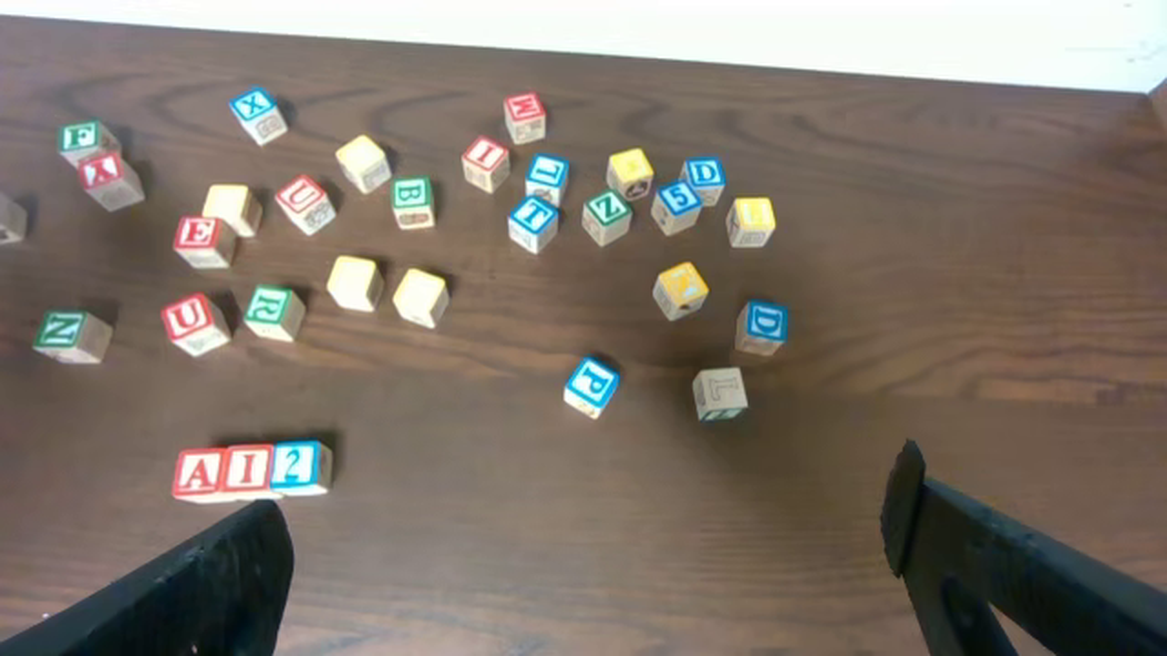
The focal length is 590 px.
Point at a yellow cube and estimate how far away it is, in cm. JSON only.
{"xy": [682, 290], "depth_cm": 46.1}
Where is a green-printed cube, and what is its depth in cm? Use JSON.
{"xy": [274, 317], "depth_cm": 43.2}
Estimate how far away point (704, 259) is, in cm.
50.9
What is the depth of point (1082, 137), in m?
0.597
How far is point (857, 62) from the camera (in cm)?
60.6
